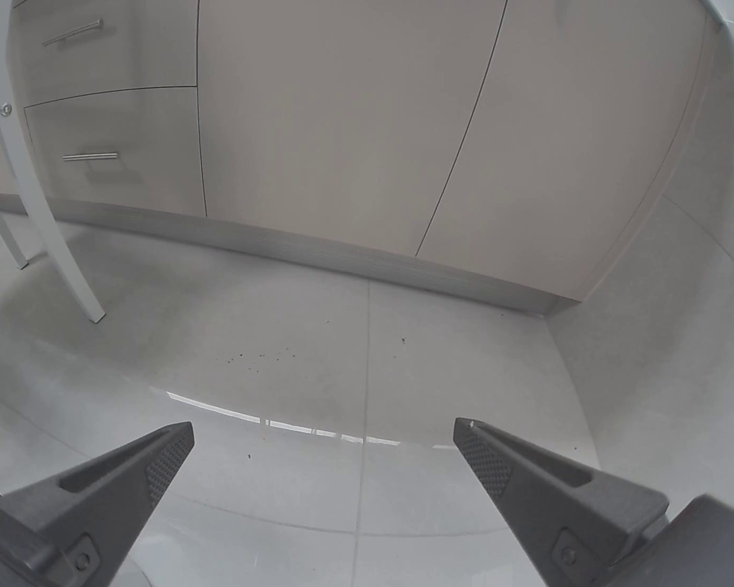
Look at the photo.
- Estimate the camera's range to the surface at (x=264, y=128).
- roughly 33.1 centimetres
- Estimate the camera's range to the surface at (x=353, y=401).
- roughly 38.7 centimetres
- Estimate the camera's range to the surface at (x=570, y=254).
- roughly 46.6 centimetres
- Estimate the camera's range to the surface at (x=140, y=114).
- roughly 28.7 centimetres
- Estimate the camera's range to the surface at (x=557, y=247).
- roughly 45.7 centimetres
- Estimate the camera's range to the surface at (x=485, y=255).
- roughly 47.8 centimetres
